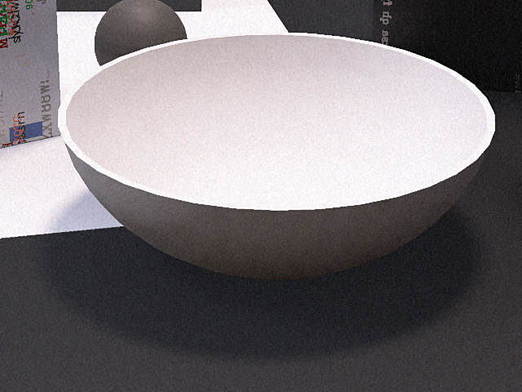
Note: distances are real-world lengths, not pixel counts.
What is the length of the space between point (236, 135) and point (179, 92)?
2.9 centimetres

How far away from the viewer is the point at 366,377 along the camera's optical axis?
2.087 ft

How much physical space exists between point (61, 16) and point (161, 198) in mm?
317

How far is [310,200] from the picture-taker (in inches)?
29.42

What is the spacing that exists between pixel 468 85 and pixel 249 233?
136 millimetres

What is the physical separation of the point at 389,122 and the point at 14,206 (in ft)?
0.513

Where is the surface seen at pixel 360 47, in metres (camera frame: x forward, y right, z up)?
(0.772, 0.041, 0.061)

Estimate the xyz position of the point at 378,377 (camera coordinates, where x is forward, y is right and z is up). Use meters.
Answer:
(0.636, 0.040, -0.062)

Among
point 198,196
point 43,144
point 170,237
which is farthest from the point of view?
point 43,144

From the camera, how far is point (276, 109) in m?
0.779

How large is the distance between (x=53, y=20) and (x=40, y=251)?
119 millimetres

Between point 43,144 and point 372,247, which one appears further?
point 43,144

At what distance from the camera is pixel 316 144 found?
0.772m

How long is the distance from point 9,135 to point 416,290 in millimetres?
206

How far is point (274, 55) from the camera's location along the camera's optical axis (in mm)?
781

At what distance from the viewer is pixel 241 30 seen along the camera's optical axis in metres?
0.925

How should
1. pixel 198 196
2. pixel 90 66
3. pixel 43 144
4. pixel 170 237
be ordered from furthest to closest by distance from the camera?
pixel 90 66 > pixel 43 144 > pixel 198 196 > pixel 170 237

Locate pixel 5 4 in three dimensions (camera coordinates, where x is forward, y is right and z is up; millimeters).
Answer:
(772, -106, 79)

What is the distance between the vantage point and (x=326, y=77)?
77.8 centimetres

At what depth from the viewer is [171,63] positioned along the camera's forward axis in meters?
0.769

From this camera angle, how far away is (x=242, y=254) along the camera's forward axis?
0.654m

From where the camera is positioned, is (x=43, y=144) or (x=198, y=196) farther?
(x=43, y=144)
